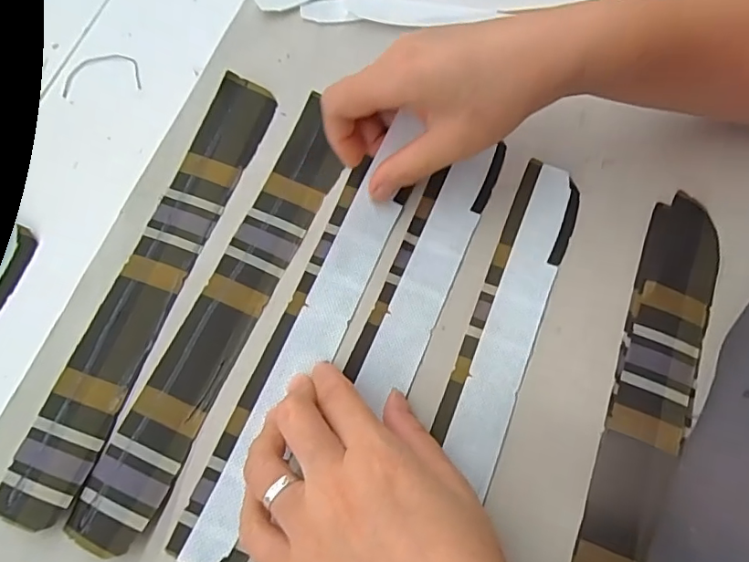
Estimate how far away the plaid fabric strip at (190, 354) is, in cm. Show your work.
Edges: (327, 140), (92, 549)
Actual size ≈ 24.9 cm
Apparent size = √((327 - 92)² + (549 - 140)²) = 472 px
Focal length ≈ 520 px
Distance = focal length · actual size / apparent size = 520 · 24.9 / 472 = 27.4 cm
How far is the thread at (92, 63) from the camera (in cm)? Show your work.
Edges: (63, 86), (140, 77)
Actual size ≈ 4.9 cm
Apparent size = √((140 - 63)² + (86 - 77)²) = 78 px
Distance = focal length · actual size / apparent size = 520 · 4.9 / 78 = 32.7 cm
